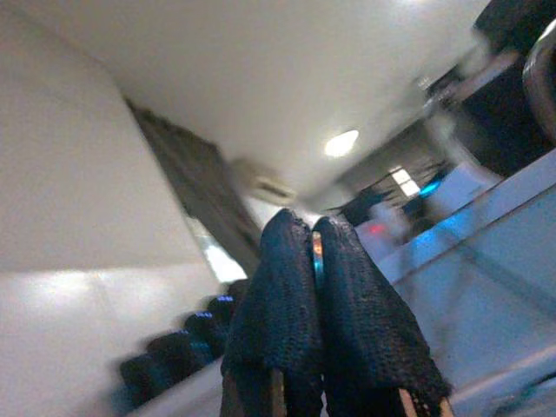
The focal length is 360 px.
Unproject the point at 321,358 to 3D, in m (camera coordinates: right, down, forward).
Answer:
(0.007, 0.025, 0.058)

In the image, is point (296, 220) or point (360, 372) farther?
point (296, 220)

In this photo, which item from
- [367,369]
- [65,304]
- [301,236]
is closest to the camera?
[367,369]

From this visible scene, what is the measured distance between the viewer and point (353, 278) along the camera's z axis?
0.067 m

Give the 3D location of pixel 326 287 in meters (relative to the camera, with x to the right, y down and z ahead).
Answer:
(0.009, 0.015, 0.069)

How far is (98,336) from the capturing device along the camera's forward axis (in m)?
0.808

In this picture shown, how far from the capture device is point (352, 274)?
0.068 m

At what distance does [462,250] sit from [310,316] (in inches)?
19.39

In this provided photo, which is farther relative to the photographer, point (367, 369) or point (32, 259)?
point (32, 259)

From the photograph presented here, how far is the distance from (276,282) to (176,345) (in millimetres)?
773

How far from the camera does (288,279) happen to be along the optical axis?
6.6 cm

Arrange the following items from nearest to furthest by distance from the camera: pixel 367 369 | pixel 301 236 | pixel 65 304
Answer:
pixel 367 369 < pixel 301 236 < pixel 65 304

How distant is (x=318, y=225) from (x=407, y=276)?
0.453 metres

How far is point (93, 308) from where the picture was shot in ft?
2.751

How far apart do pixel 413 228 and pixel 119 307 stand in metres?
0.762

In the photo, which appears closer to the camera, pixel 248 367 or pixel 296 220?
pixel 248 367

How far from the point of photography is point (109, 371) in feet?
2.576

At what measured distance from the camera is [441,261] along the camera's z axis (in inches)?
19.37

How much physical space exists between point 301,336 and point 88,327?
90.4 cm

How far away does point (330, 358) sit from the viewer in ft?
0.206

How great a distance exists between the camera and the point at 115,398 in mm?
768

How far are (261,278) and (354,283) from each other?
0.059ft

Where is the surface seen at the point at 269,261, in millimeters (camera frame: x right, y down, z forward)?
(-2, 11, 72)
